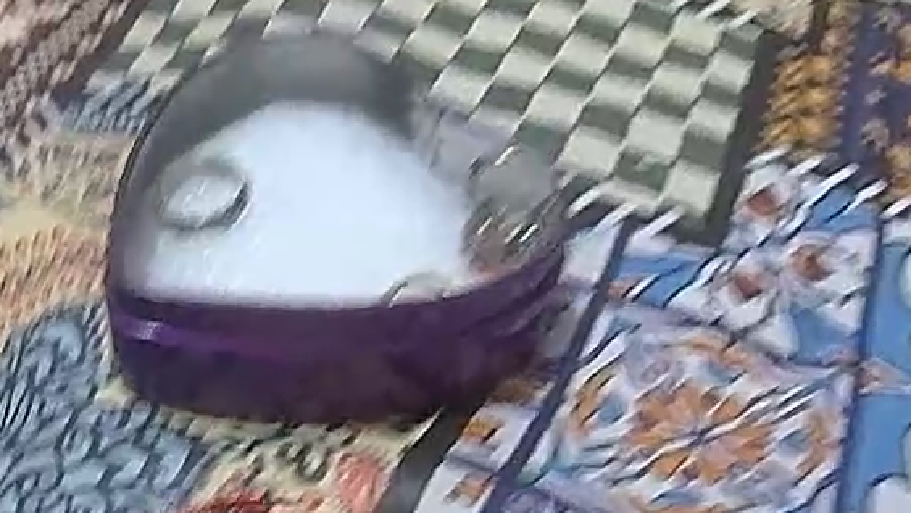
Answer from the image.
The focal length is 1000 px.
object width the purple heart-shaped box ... 94 millimeters
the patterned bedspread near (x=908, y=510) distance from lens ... 178 millimeters
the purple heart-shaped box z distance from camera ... 197 millimeters
